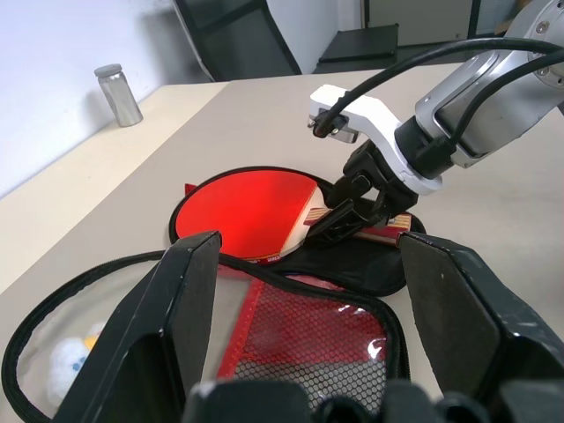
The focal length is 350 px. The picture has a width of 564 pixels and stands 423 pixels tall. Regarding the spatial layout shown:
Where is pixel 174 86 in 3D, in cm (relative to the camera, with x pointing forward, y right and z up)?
(88.4, -26.7, 33.6)

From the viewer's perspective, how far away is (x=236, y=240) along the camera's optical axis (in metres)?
0.353

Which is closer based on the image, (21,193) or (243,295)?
(243,295)

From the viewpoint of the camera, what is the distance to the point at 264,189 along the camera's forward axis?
0.412 m

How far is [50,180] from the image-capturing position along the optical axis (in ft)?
1.910

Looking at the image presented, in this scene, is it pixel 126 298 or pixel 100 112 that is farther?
pixel 100 112

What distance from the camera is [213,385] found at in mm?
52

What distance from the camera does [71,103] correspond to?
671 millimetres

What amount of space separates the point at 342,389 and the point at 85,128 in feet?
2.324

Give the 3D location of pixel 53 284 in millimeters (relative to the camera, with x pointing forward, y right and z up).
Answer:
(361, -237, -70)

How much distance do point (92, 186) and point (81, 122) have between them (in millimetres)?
239

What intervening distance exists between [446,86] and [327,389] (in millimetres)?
213

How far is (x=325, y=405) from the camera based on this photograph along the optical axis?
51 millimetres

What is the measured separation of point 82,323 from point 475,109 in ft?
1.143

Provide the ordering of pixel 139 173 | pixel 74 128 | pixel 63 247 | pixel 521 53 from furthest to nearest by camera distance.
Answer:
pixel 74 128
pixel 139 173
pixel 63 247
pixel 521 53

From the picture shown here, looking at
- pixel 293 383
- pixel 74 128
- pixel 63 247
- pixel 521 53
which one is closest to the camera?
pixel 293 383

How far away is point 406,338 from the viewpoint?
244 mm

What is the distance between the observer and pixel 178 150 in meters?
0.574

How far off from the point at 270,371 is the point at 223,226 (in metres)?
0.174

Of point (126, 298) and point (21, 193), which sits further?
point (21, 193)

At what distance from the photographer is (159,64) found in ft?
2.941

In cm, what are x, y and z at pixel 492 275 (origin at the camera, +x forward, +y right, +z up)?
(7.0, 4.3, -1.2)

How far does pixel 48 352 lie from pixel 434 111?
0.352 m
